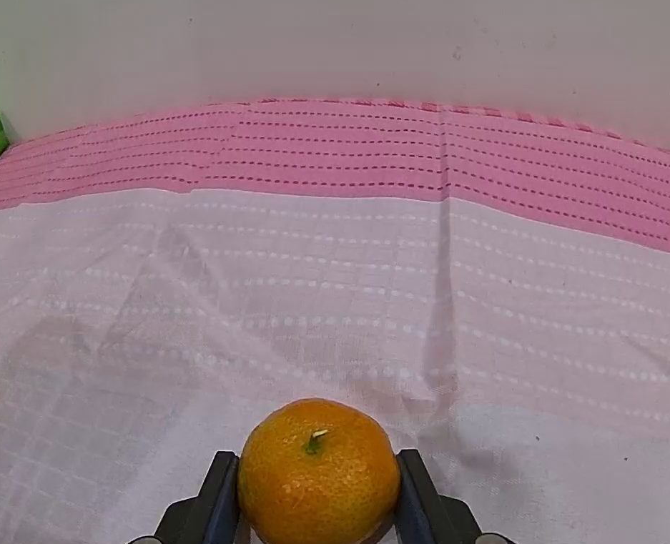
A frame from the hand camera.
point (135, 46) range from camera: 0.33 m.
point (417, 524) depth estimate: 0.08 m.
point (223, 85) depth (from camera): 0.34 m.
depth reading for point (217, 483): 0.09 m.
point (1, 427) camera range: 0.13 m.
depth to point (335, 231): 0.21 m.
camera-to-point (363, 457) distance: 0.09 m.
